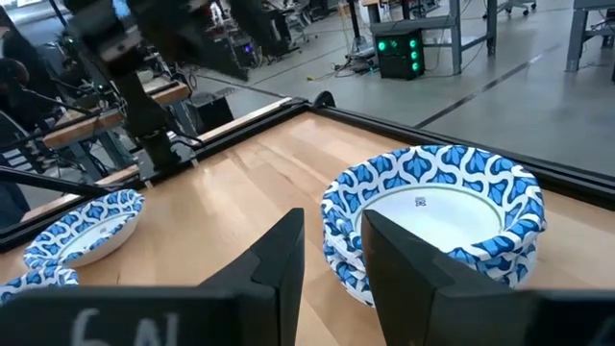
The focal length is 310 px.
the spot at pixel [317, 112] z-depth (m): 0.77
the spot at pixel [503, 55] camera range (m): 3.10
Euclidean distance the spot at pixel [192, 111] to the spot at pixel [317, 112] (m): 1.88
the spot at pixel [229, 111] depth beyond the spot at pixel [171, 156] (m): 1.88
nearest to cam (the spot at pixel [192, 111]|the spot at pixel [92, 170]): spot at pixel [92, 170]
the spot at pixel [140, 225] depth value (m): 0.55
